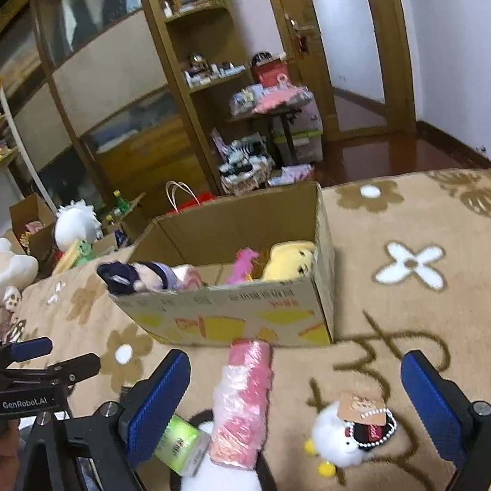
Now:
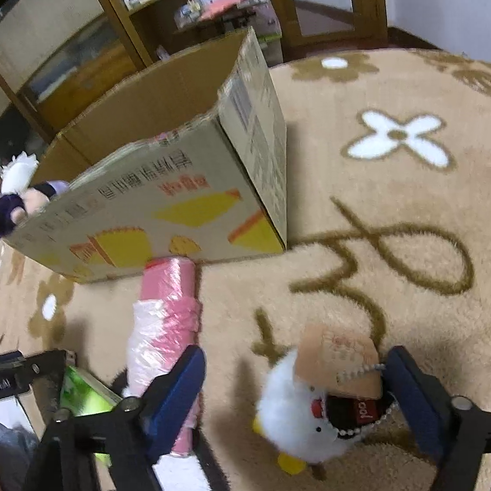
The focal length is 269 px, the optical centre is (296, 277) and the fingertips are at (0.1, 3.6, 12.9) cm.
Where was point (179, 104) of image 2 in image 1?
[262, 227]
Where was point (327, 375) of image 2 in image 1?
[355, 414]
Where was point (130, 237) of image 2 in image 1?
[230, 323]
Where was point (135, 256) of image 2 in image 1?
[225, 335]
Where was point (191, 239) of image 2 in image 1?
[274, 331]
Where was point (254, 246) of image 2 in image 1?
[313, 340]
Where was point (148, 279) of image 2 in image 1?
[235, 352]
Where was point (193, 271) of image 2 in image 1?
[269, 351]
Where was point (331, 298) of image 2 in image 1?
[358, 375]
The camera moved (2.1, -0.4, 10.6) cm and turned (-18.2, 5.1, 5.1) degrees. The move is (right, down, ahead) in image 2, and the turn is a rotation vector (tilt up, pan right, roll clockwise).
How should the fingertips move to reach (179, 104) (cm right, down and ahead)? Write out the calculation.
In image 1: (262, 227)
Lens distortion: too large to triangulate
Depth by eye ≈ 19.0 cm
Right of the camera ≈ -10.6 cm
Down from the camera ≈ -15.8 cm
Offset = (right, down, depth) − fingertips = (-10.6, -15.8, 19.0) − (0.1, 3.6, 12.9) = (-10.7, -19.4, 6.1) cm
Between the fingers? no
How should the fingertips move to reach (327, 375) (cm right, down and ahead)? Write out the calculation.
In image 1: (355, 414)
Lens distortion: too large to triangulate
Depth by eye ≈ 11.0 cm
Right of the camera ≈ 1.4 cm
Down from the camera ≈ 4.2 cm
Offset = (right, down, depth) − fingertips = (1.4, 4.2, 11.0) − (0.1, 3.6, 12.9) = (1.3, 0.6, -1.9) cm
Between the fingers? yes
